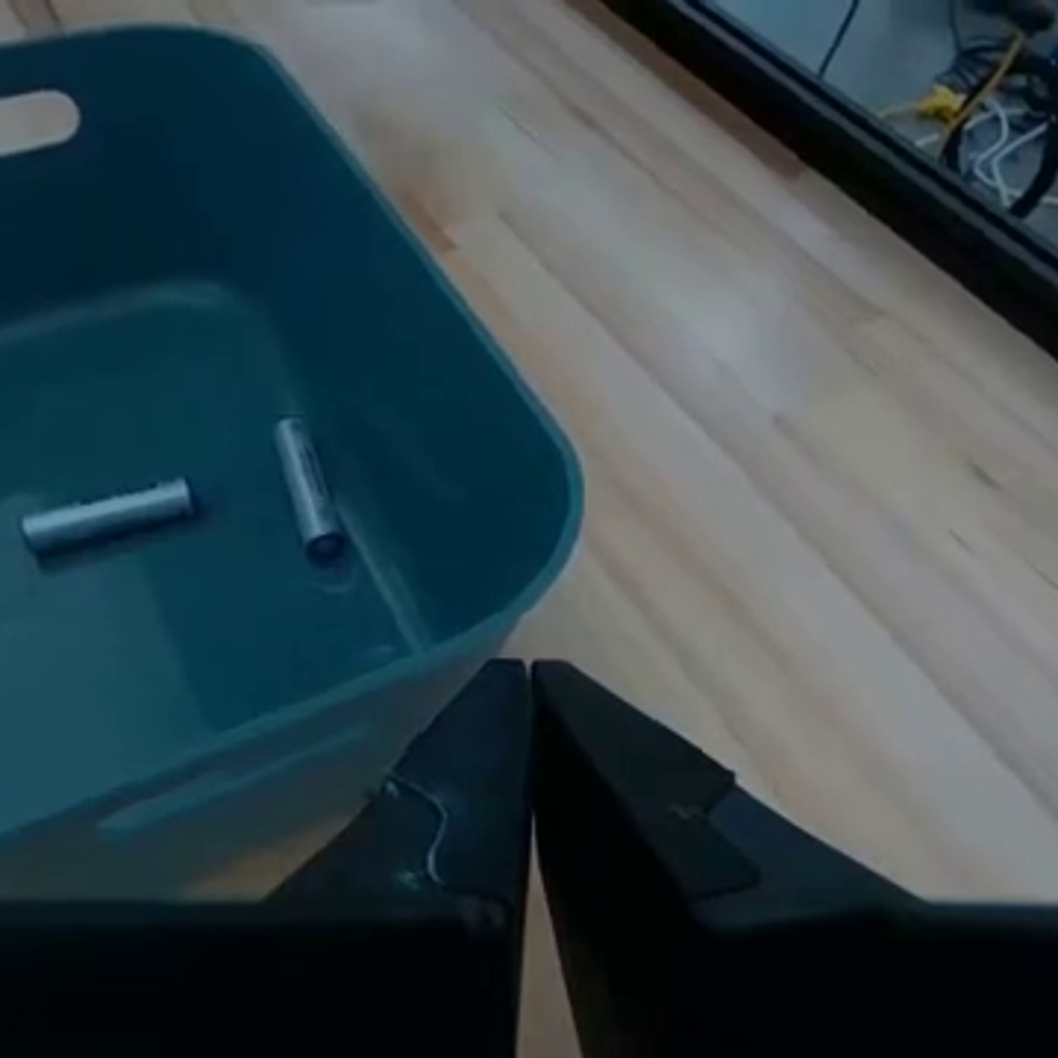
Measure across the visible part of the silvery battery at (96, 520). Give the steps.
True span ≈ 4.2 cm
Endpoints: (26, 537), (191, 497)
Apparent span = √((191 - 26)² + (537 - 497)²) = 170 px
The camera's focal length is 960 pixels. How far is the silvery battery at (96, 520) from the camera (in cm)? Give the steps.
Depth = focal length · true span / apparent span = 960 · 4.2 / 170 = 23.7 cm
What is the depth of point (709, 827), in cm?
6.7
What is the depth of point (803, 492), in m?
0.28
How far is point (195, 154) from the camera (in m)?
0.27
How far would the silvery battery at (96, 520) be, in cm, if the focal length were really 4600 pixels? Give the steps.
Depth = focal length · true span / apparent span = 4600 · 4.2 / 170 = 113.6 cm
